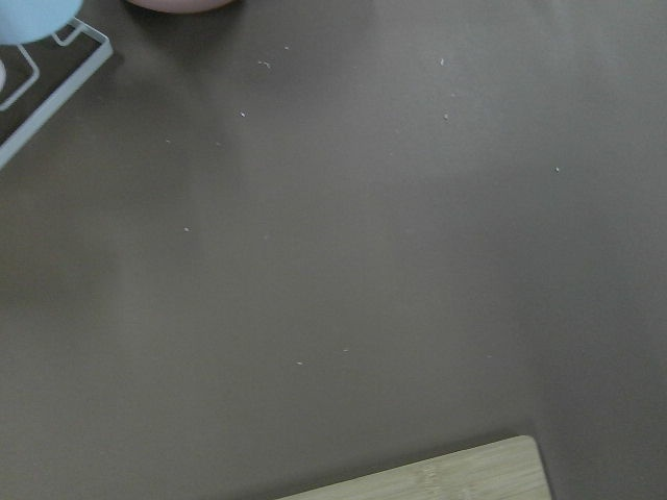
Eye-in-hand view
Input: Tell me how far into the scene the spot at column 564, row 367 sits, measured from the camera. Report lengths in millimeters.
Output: about 395 millimeters
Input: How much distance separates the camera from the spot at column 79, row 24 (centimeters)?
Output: about 40.3 centimeters
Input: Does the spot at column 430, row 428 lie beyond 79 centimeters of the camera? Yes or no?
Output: no
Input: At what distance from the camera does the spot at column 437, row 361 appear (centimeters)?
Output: about 37.9 centimeters
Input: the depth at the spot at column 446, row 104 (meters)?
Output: about 0.454 meters
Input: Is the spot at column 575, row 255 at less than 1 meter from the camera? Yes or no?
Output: yes
